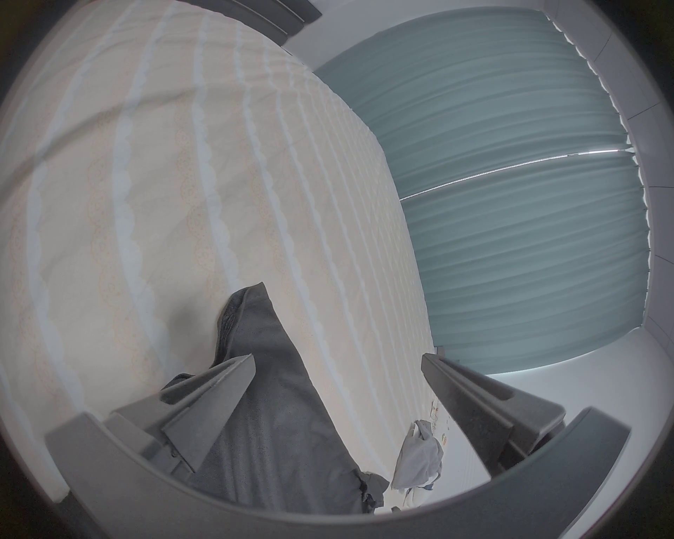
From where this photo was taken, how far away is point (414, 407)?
0.547 meters
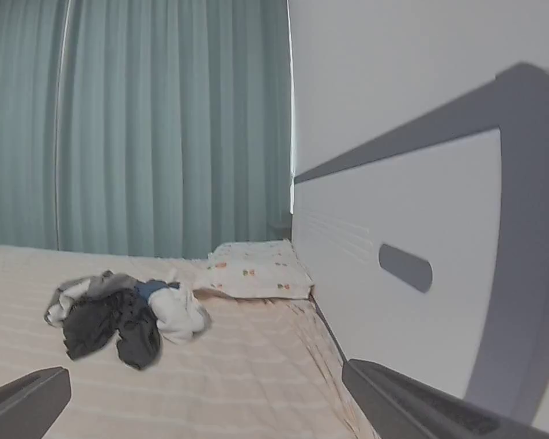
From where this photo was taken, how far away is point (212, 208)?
1.947 meters
